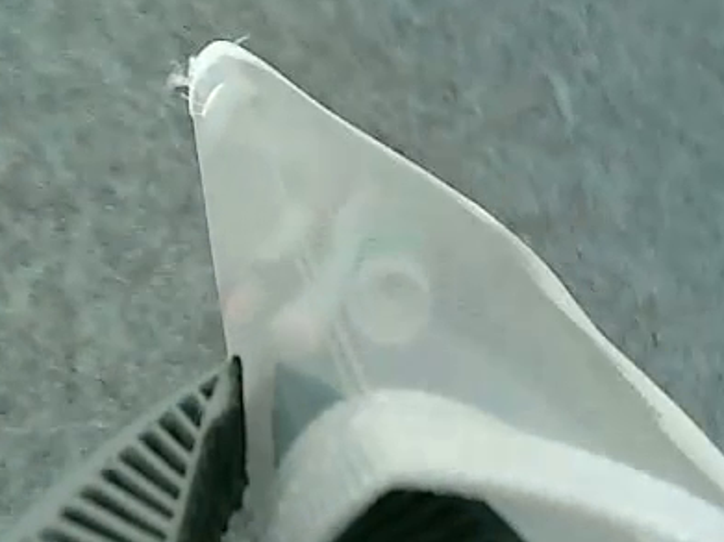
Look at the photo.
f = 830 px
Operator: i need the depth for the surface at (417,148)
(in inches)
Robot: Approximately 11.9 in.
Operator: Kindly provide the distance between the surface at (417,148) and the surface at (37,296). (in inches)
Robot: It comes to 5.5 in.
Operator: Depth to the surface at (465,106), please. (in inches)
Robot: The camera is 12.5 in from the surface at (465,106).
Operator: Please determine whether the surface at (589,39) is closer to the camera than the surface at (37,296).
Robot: No.
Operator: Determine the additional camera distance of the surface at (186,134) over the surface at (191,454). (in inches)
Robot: The surface at (186,134) is 6.2 in farther back.
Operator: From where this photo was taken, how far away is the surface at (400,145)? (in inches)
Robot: Maybe 11.8 in.
